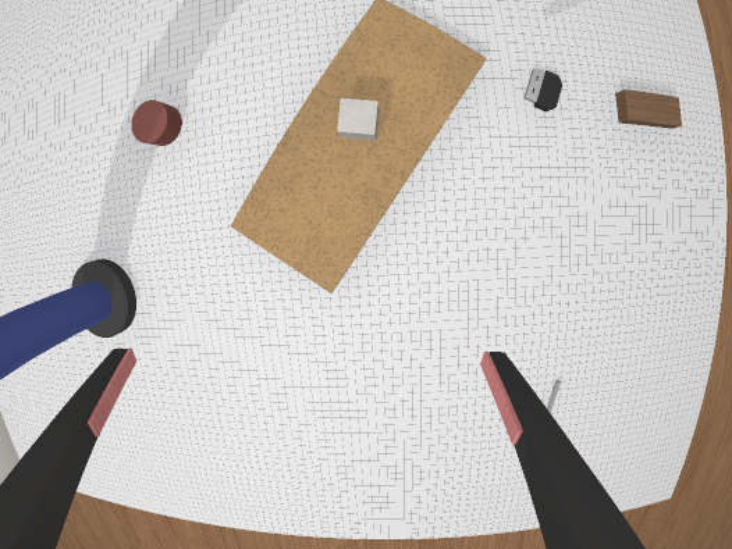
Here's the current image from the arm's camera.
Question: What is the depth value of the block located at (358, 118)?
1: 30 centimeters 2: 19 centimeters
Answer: 1: 30 centimeters

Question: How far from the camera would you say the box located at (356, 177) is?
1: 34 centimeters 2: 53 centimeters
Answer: 1: 34 centimeters

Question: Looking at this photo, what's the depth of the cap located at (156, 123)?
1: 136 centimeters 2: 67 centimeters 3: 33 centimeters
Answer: 3: 33 centimeters

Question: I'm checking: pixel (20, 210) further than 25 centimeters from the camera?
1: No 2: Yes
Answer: 2: Yes

